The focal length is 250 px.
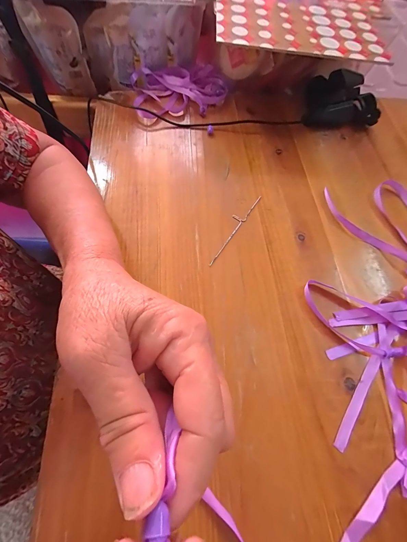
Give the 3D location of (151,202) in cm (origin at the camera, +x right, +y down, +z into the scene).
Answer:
(-6.5, -8.8, 31.7)

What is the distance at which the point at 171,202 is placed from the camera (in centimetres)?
32.1

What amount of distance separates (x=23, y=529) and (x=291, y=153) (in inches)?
46.13

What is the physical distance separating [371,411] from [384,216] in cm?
25.0

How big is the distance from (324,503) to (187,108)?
50.1 centimetres

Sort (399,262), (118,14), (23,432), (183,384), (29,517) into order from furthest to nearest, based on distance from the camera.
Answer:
(29,517) > (118,14) > (399,262) > (23,432) > (183,384)

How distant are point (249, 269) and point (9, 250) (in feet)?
0.820

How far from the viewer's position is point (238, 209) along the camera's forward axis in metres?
0.321

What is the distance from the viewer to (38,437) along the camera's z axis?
10.73 inches

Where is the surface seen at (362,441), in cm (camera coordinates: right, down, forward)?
(14.2, 15.2, 22.3)

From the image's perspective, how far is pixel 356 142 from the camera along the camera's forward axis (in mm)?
401

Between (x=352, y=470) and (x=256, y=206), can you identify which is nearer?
(x=352, y=470)

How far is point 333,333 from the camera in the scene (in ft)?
0.860

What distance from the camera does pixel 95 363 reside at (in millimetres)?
99

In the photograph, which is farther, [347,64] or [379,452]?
[347,64]

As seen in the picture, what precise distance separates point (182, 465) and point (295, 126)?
443mm

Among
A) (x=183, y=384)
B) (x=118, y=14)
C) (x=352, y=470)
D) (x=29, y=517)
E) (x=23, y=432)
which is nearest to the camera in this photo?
(x=183, y=384)

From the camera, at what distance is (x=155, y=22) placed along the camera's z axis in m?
0.391

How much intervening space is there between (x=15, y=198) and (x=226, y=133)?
292 millimetres

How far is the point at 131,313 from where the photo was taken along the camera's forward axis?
0.110m

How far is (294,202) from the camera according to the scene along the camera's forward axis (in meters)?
0.334

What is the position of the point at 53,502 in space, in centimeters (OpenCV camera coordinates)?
(-11.6, 18.0, 19.3)
